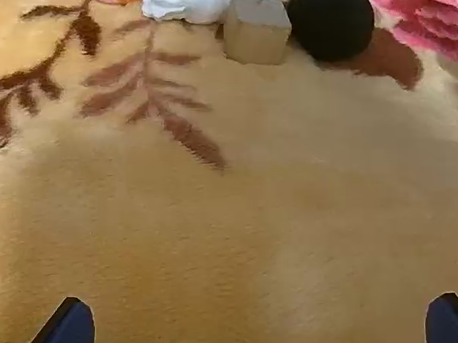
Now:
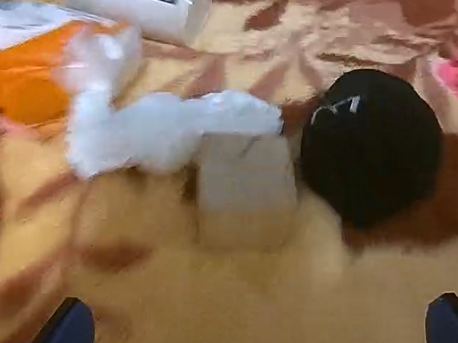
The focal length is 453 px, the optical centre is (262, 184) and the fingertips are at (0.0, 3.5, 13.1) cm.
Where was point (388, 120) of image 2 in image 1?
out of view
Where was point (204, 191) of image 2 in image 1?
[237, 17]
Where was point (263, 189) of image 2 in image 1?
[272, 17]
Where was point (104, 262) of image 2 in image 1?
[171, 60]
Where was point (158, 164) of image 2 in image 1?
[203, 14]
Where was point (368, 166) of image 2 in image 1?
[329, 21]
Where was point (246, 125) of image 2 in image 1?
out of view
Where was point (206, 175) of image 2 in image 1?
[239, 9]
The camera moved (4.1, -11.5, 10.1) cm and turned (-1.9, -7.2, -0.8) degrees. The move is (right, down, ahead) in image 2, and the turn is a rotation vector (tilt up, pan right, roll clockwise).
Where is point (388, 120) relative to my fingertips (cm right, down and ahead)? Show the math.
Same point in image 1: out of view, so can't triangulate
Estimated depth ≈ 18.3 cm
Right of the camera ≈ 5.2 cm
Down from the camera ≈ -2.7 cm
From the fingertips = (right, down, depth) − fingertips = (5.2, -2.7, 18.3) − (0.0, 3.5, 13.1) = (5.2, -6.2, 5.2) cm
Between the fingers? no
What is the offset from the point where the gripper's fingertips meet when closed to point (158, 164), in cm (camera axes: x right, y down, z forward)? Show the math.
Same point in image 1: (203, 14)
Lens distortion: too large to triangulate
Estimated depth ≈ 18.0 cm
Right of the camera = (x − centre x) × depth ÷ focal length = (158 − 262) × 18.0 ÷ 453 = -4.1 cm
Down from the camera = (y − centre y) × depth ÷ focal length = (164 − 184) × 18.0 ÷ 453 = -0.8 cm
From the fingertips = (right, down, depth) − fingertips = (-4.1, -0.8, 18.0) − (0.0, 3.5, 13.1) = (-4.1, -4.3, 4.9) cm
Between the fingers? no
